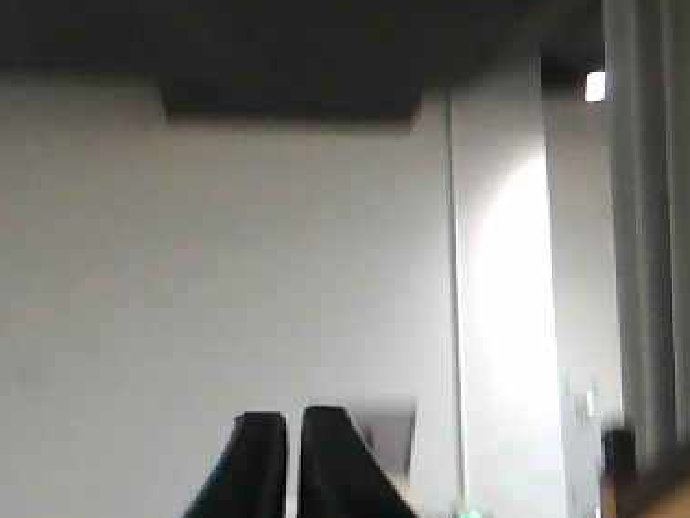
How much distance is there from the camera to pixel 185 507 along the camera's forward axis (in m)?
4.606

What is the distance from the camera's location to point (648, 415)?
151.8cm

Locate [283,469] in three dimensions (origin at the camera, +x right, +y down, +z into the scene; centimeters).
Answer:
(-0.7, 2.3, 9.9)

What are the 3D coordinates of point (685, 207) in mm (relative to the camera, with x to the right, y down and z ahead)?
(509, -77, 1406)

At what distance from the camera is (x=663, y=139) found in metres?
1.490

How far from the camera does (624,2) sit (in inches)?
61.62

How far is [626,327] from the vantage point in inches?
62.08

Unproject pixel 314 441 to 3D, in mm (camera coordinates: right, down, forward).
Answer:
(-3, 21, 107)

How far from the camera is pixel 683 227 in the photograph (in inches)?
55.44

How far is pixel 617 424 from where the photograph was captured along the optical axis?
5.326 feet

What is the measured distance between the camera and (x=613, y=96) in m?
1.609

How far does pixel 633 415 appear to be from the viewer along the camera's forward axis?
157.4 centimetres
